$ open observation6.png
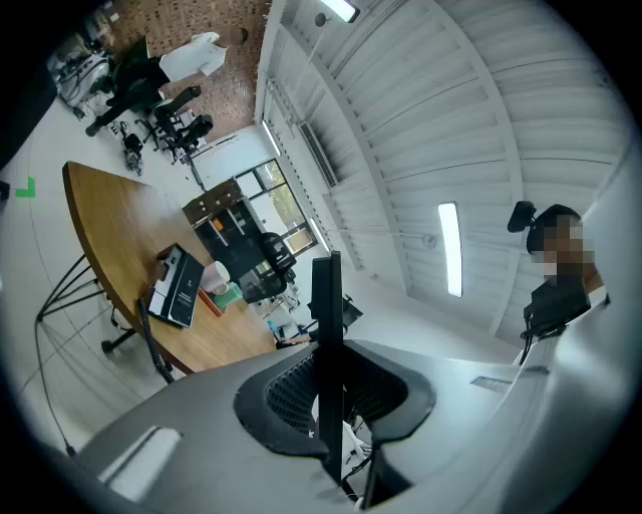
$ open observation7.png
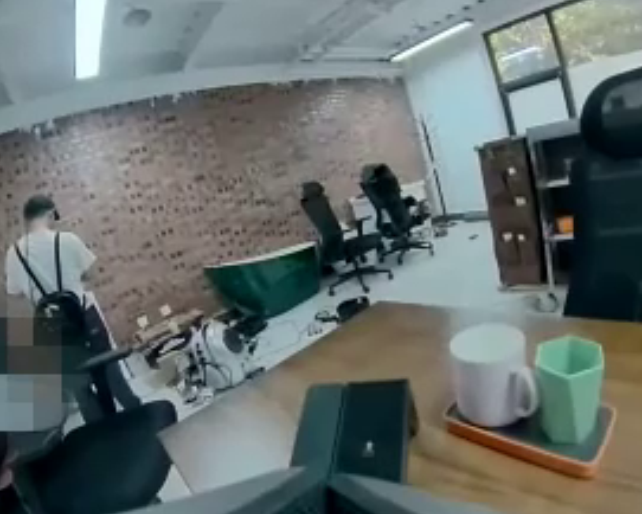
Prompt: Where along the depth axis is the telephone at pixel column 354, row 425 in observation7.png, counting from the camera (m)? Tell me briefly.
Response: 0.33 meters from the camera.

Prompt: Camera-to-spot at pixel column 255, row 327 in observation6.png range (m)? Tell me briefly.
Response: Somewhere near 0.72 meters.

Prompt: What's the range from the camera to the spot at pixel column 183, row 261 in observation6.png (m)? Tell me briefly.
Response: Roughly 0.30 meters.

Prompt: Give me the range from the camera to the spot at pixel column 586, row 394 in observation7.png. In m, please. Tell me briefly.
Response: About 0.26 meters.

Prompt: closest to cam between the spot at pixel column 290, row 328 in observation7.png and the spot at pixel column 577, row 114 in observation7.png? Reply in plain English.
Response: The spot at pixel column 290, row 328 in observation7.png, it seems.

